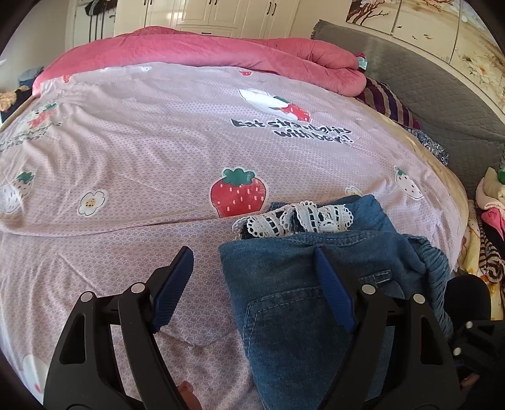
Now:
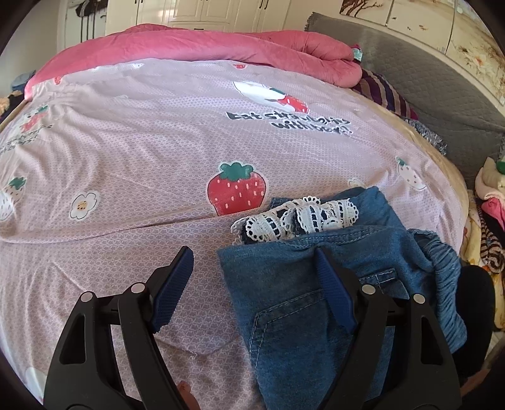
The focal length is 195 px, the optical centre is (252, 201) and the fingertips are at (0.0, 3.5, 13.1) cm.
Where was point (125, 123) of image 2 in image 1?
[134, 126]
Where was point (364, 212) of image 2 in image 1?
[359, 218]
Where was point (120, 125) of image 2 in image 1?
[128, 127]
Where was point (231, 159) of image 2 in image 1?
[234, 165]
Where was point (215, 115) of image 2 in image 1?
[220, 121]
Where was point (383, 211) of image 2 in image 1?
[377, 218]
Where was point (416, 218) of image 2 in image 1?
[412, 227]
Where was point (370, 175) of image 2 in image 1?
[367, 184]
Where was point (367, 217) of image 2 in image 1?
[362, 223]
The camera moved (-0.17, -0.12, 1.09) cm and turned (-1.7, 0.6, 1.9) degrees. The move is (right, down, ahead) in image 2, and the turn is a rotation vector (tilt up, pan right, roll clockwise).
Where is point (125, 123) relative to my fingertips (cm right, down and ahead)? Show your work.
In image 1: (134, 126)
Lens distortion: too large to triangulate
Estimated depth ≈ 20.9 cm
Right of the camera ≈ -17.2 cm
Down from the camera ≈ -10.6 cm
From the fingertips = (right, down, depth) - fingertips = (-17.2, -10.6, 20.9) - (0.0, 3.5, 13.1) = (-17.2, -14.1, 7.8) cm
Between the fingers? no
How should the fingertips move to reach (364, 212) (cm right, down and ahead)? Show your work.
In image 1: (359, 218)
Lens distortion: too large to triangulate
Estimated depth ≈ 14.9 cm
Right of the camera ≈ 9.8 cm
Down from the camera ≈ 0.9 cm
From the fingertips = (right, down, depth) - fingertips = (9.8, 0.9, 14.9) - (0.0, 3.5, 13.1) = (9.8, -2.6, 1.8) cm
Between the fingers? no
